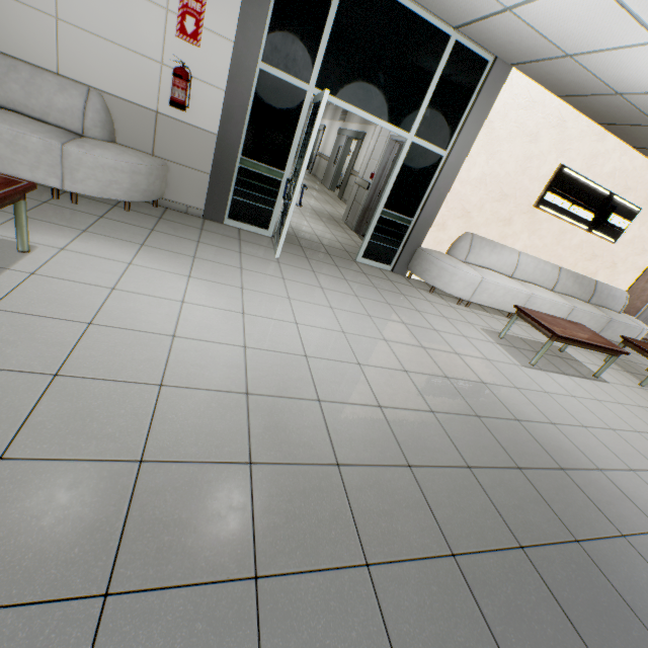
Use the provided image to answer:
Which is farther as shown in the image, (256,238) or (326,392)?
(256,238)

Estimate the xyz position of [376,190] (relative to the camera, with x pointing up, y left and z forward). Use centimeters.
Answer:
(305, -120, 743)

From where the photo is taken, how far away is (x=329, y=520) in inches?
61.1

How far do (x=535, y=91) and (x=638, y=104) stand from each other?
4.22 feet

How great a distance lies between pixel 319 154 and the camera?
16.3 m

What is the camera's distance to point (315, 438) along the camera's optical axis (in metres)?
1.95

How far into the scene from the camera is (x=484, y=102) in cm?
471

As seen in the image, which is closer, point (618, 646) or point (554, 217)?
point (618, 646)

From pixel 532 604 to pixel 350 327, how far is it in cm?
237

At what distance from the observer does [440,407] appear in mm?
2723

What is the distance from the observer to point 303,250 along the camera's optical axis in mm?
5121

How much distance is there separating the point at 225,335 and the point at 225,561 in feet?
5.06

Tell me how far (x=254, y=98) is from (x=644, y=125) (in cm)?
547

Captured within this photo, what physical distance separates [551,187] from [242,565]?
702cm

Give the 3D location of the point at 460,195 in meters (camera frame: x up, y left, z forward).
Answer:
(2.15, -2.29, 5.44)

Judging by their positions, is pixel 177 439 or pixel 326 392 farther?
pixel 326 392

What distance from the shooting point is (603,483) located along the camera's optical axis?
103 inches

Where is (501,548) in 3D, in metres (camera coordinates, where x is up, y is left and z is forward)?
(-1.22, -0.97, 1.76)

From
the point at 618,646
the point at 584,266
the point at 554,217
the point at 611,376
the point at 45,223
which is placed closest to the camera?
the point at 618,646

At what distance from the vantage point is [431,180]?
5246 mm

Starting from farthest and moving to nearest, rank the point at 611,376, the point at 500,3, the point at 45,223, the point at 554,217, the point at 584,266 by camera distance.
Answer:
the point at 584,266, the point at 554,217, the point at 611,376, the point at 500,3, the point at 45,223

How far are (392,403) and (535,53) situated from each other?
464cm

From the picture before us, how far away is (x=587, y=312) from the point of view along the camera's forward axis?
6.41m
